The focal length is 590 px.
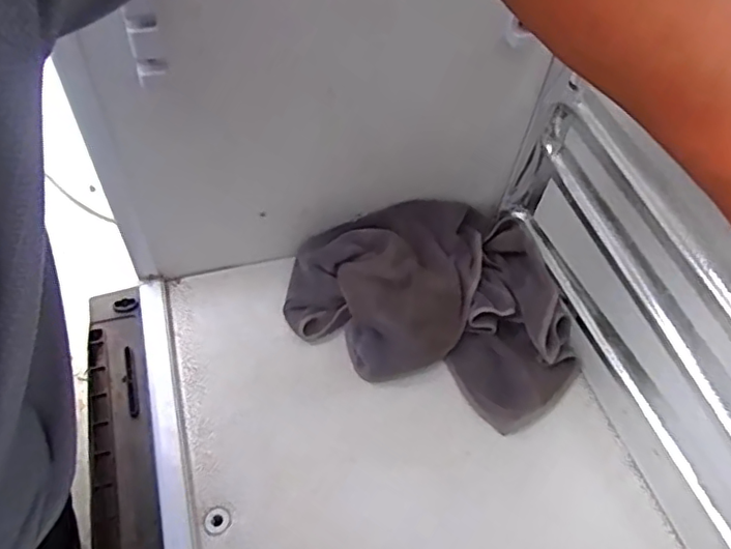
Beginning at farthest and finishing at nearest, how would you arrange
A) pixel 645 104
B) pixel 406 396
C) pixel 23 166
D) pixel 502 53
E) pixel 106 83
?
pixel 406 396 → pixel 502 53 → pixel 106 83 → pixel 645 104 → pixel 23 166

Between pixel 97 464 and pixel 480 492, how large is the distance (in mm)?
355

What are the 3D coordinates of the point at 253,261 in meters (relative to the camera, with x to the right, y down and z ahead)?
(-0.120, -0.014, 0.636)

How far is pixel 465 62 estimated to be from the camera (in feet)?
1.666

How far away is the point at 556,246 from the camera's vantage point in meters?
0.595

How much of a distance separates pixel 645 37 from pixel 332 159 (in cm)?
35.0

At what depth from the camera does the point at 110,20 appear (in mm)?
397

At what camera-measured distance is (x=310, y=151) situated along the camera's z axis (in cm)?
55.7

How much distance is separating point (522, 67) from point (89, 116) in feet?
1.202

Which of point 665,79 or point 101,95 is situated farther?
point 101,95

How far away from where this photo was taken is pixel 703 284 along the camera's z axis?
1.377 feet

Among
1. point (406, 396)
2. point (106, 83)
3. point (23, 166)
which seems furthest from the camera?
point (406, 396)

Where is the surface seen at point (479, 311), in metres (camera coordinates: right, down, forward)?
(0.112, 0.036, 0.581)

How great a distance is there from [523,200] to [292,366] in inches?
11.76

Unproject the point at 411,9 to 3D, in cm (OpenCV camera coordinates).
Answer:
(3.5, -20.1, 45.1)

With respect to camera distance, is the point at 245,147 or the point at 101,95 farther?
the point at 245,147

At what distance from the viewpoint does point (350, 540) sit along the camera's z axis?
0.492m

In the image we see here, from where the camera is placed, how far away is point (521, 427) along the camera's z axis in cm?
54.8

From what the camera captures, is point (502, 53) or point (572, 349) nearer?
point (502, 53)

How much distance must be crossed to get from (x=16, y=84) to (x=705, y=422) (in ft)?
1.563

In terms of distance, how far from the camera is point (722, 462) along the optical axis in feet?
1.407

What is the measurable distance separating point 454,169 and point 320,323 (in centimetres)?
21.3

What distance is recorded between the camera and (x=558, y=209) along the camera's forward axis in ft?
1.894
